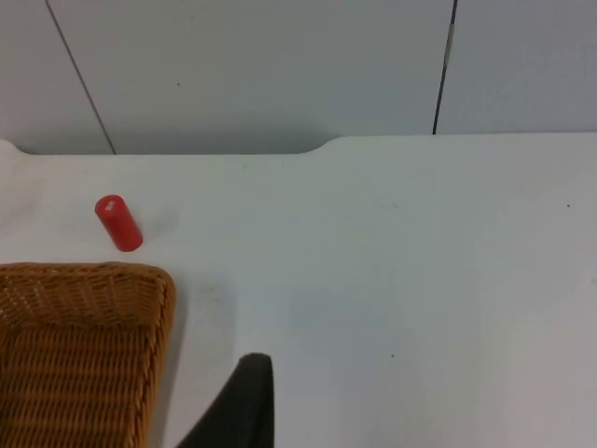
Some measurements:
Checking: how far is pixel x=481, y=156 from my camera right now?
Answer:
The depth of pixel x=481, y=156 is 0.663 meters.
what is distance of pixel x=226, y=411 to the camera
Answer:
The estimated depth of pixel x=226, y=411 from the camera is 0.089 meters.
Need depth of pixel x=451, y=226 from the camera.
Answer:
From the look of it, pixel x=451, y=226 is 0.598 meters from the camera.
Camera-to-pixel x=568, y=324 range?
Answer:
From the viewpoint of this photo, pixel x=568, y=324 is 0.516 meters away.
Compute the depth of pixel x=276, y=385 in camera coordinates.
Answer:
Looking through the camera, pixel x=276, y=385 is about 0.498 meters away.
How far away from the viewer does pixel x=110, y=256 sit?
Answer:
Pixel x=110, y=256 is at a depth of 0.605 meters.
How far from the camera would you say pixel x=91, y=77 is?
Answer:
The distance between the lens and pixel x=91, y=77 is 0.648 meters.
